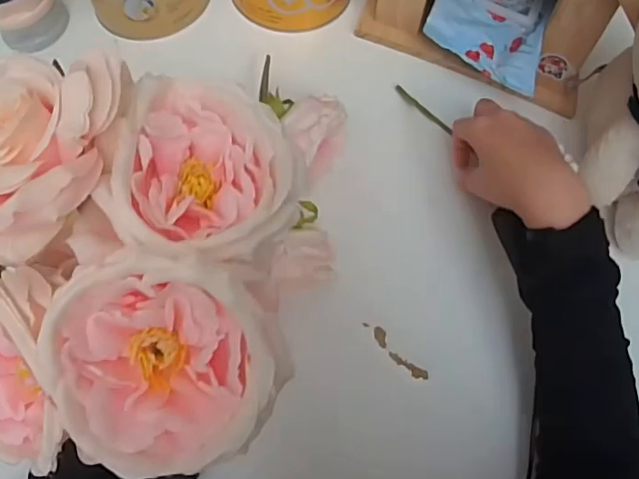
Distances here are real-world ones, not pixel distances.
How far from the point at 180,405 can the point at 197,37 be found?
1.443 feet

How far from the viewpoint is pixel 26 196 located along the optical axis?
148mm

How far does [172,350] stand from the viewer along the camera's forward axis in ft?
0.57

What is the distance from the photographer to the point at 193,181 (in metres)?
0.19

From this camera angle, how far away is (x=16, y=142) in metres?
0.16

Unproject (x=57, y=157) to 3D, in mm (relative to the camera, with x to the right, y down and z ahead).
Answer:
(-82, -25, 160)

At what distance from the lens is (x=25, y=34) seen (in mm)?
477

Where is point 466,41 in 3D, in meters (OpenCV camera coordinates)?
(0.136, -0.165, 0.454)

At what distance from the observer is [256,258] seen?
0.17 meters

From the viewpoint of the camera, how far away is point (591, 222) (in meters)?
0.34

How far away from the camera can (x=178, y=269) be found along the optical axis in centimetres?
15.1

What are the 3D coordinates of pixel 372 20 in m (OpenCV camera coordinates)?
(0.059, -0.207, 0.511)

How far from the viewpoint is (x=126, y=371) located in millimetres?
172
